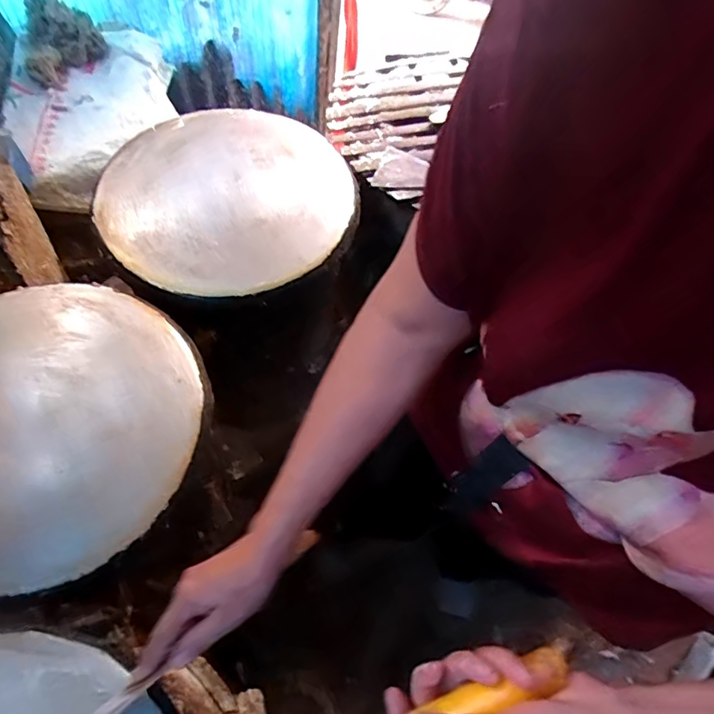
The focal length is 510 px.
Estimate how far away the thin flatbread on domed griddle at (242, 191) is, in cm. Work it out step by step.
Endpoints: (92, 201), (358, 201)
True span ~ 40.7 cm
Span in the image = 358 - 92 = 266 px
Depth = focal length * true span / span in the image = 510 * 40.7 / 266 = 78.0 cm
